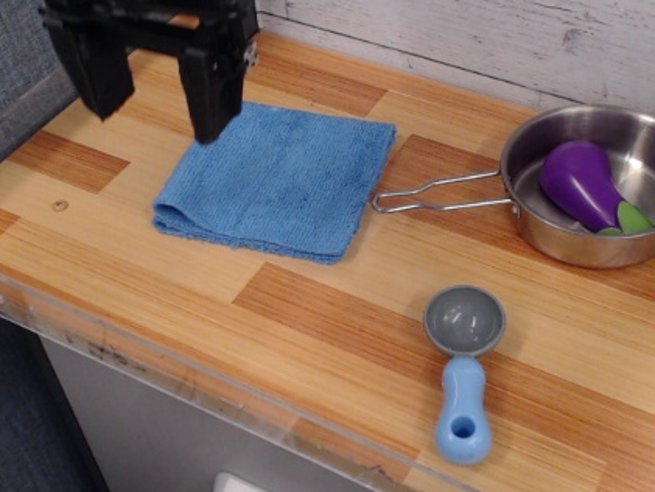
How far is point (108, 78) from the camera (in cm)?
42.4
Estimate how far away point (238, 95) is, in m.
0.412
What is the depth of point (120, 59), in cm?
42.9
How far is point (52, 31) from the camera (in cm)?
39.8
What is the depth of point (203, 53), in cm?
37.2
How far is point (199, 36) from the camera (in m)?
0.376
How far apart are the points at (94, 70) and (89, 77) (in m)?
0.004
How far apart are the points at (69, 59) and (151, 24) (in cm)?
4.2
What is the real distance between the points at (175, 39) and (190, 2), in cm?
2.1
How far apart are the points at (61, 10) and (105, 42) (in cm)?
2.5
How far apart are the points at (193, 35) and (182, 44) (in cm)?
0.6
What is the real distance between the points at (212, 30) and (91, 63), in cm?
6.9
